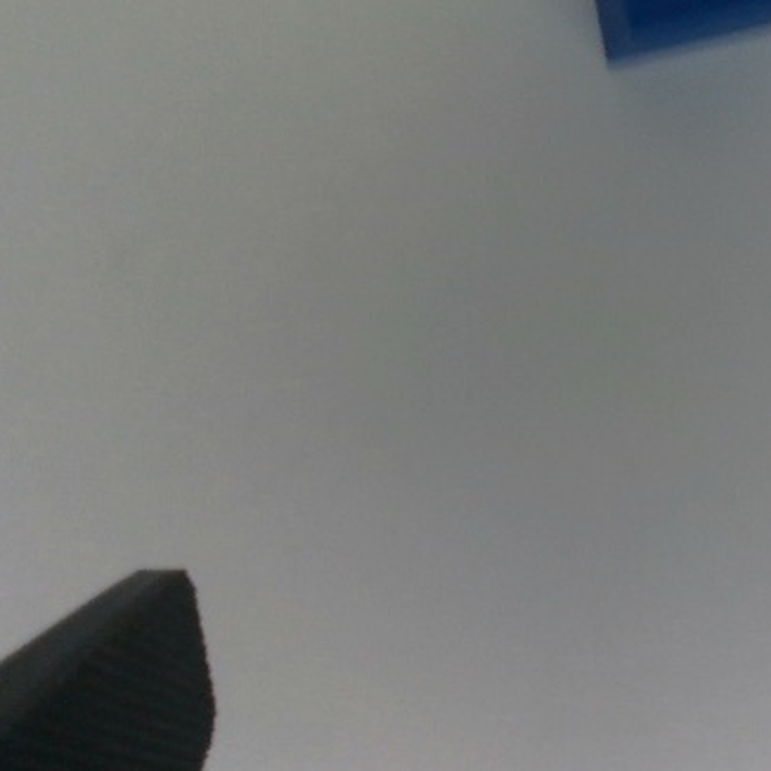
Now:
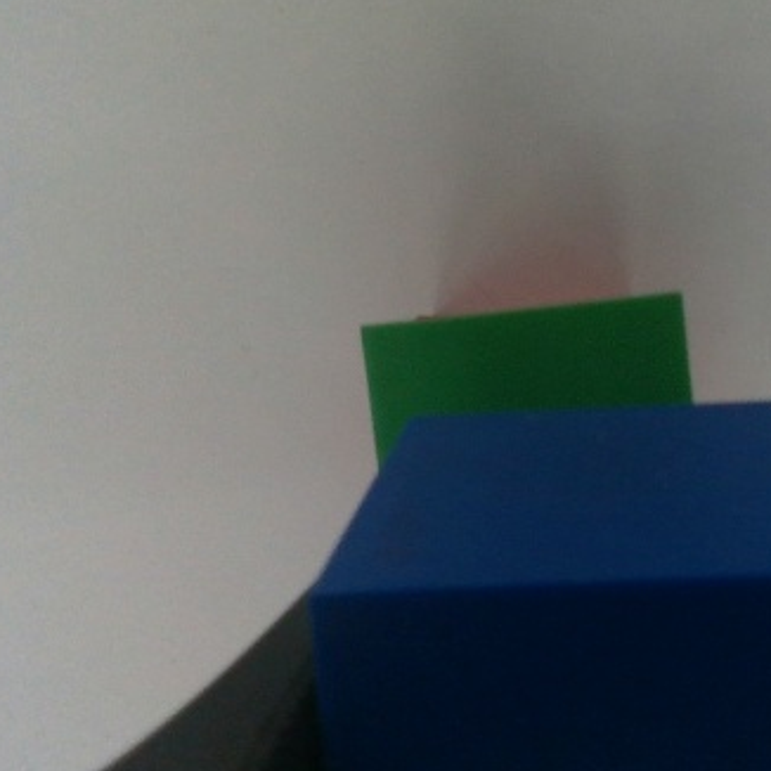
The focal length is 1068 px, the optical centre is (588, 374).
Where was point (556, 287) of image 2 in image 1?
out of view
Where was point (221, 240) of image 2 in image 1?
out of view
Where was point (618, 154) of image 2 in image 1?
out of view
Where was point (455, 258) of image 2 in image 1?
out of view
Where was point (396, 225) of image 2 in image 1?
out of view
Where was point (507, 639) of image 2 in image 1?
moved
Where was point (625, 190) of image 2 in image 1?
out of view
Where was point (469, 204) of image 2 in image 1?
out of view
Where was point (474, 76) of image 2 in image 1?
out of view
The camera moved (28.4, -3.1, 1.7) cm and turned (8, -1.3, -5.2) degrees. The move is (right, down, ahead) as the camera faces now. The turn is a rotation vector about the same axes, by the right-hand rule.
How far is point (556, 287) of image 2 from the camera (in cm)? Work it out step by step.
Same point in image 1: out of view, so can't triangulate
Depth ≈ 25.8 cm
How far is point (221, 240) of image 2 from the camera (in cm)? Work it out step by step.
Same point in image 1: out of view, so can't triangulate
Depth ≈ 25.7 cm
